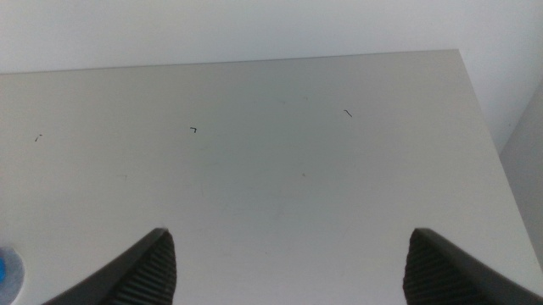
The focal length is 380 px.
For my depth test, please say which of the point at (x=102, y=179) and the point at (x=108, y=36) is the farther object.
Answer:
The point at (x=108, y=36) is the more distant one.
For my depth test, please say which of the point at (x=281, y=53) and the table at (x=297, y=170) is the farther object.
Answer:
The point at (x=281, y=53) is the more distant one.
Is the gap between the camera and the point at (x=51, y=242) smaller than 100 centimeters? Yes or no?
Answer:
yes
What's the camera depth reading for the point at (x=494, y=225)?
Answer:
Maybe 41.2 centimeters.
Between the table at (x=297, y=170) and the point at (x=401, y=281), how far is it?
Answer:
Best guess: 17.2 centimeters.
what is distance between the point at (x=51, y=242) and the point at (x=281, y=53)
Answer:
The distance is about 39.9 centimeters.
How much distance lies between the point at (x=494, y=225) and the point at (x=108, y=36), point to point?
Answer:
roughly 55.8 centimeters
